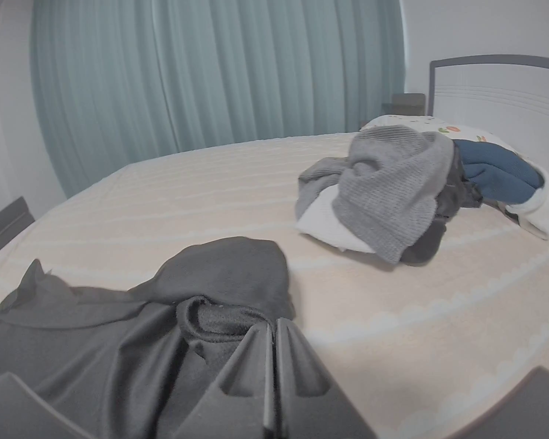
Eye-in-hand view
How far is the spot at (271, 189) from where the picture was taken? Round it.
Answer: It's roughly 36 cm from the lens.
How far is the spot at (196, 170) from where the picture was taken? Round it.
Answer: It's roughly 58 cm from the lens.
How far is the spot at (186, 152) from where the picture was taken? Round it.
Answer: It's roughly 99 cm from the lens.
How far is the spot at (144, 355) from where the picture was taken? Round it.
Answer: It's roughly 10 cm from the lens.
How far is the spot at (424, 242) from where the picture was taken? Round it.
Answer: It's roughly 15 cm from the lens.
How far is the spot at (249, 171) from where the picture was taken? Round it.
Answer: It's roughly 48 cm from the lens.
